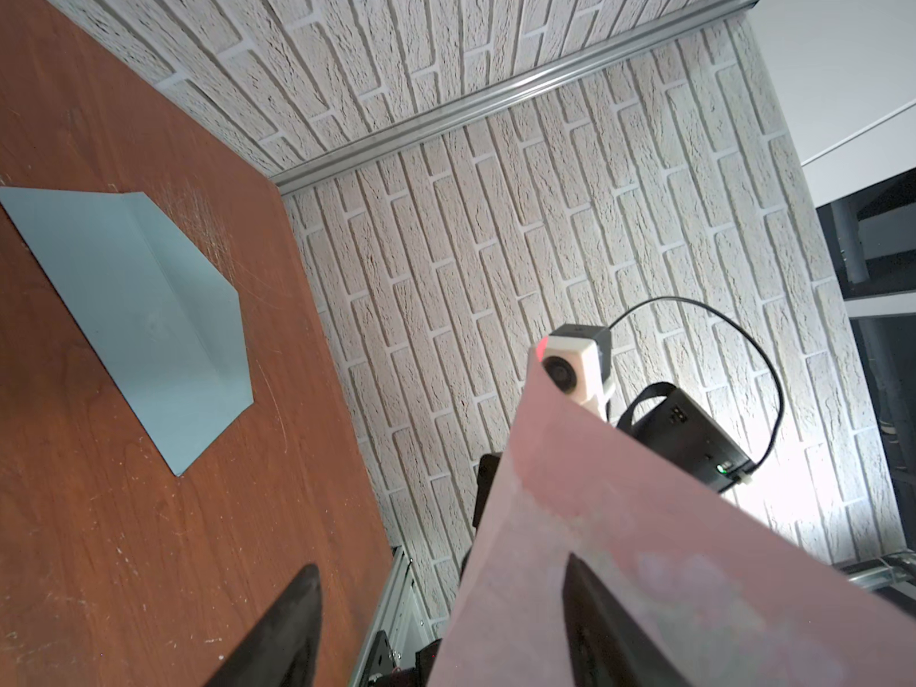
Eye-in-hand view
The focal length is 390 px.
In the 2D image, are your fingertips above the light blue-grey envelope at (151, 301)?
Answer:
No.
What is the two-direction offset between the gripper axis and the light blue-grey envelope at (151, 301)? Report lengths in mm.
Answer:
Go 261 millimetres left and 26 millimetres down.
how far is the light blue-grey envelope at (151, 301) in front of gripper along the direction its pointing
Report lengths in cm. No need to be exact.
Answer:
About 28 centimetres, forward only.
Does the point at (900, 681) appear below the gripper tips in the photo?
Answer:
Yes.
